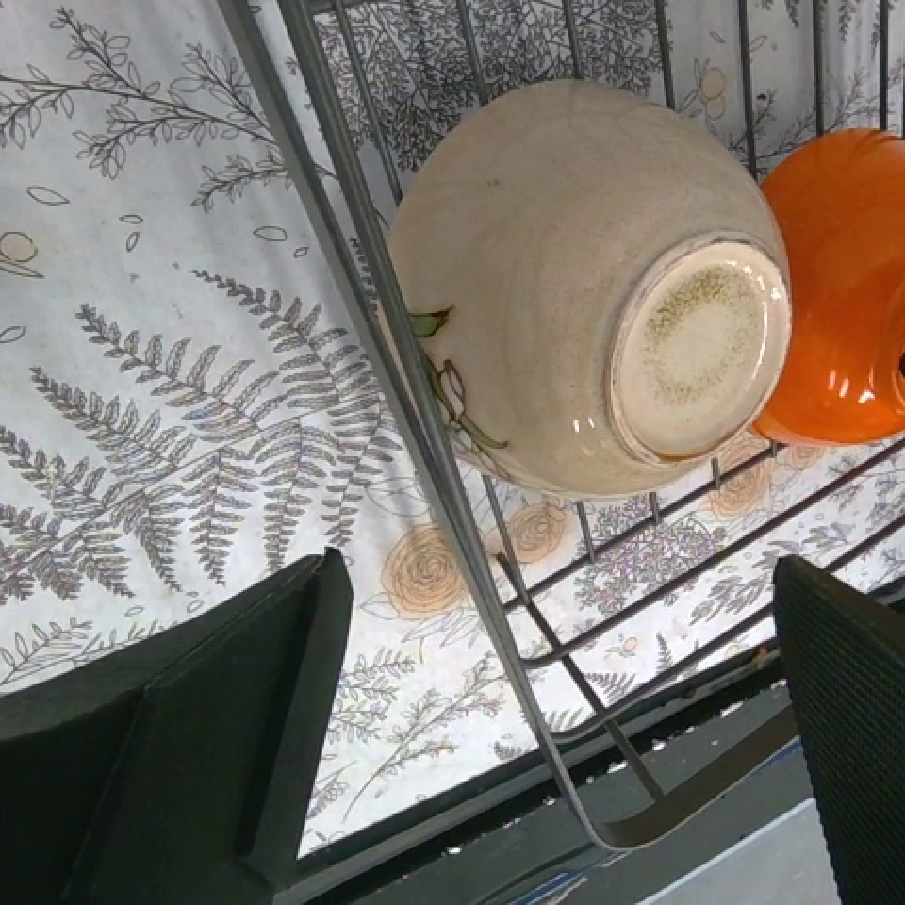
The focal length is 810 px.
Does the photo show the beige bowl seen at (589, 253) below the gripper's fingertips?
no
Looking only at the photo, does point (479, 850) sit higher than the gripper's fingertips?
no
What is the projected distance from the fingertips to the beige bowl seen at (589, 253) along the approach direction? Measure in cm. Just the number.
7.3
